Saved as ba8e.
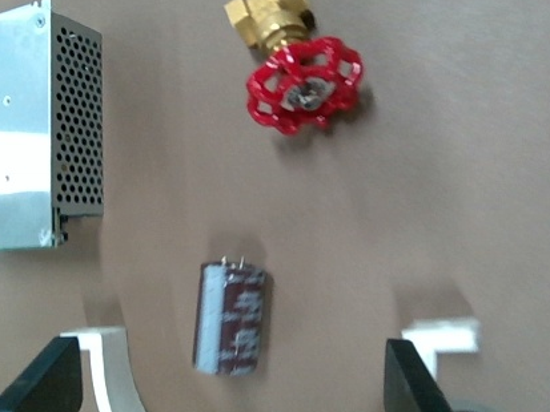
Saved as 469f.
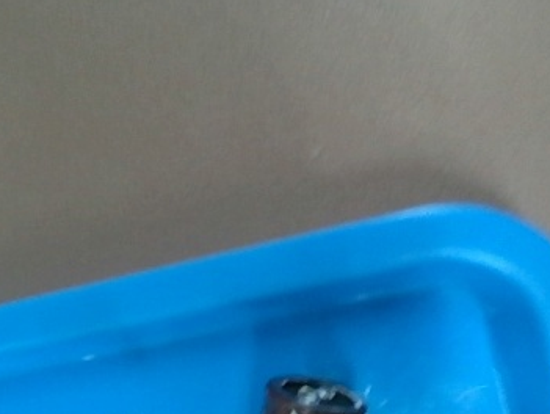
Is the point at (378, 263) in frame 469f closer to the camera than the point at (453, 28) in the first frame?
yes
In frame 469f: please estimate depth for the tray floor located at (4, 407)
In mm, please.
205 mm
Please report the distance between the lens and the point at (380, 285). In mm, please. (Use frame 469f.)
168 mm
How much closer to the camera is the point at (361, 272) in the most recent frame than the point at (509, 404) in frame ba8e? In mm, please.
59 mm
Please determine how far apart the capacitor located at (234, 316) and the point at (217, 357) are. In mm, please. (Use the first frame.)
19 mm
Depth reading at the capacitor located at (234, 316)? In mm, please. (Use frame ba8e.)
238 mm
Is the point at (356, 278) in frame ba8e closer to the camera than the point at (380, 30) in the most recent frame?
no
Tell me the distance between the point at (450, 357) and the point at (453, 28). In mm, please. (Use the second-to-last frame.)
140 mm
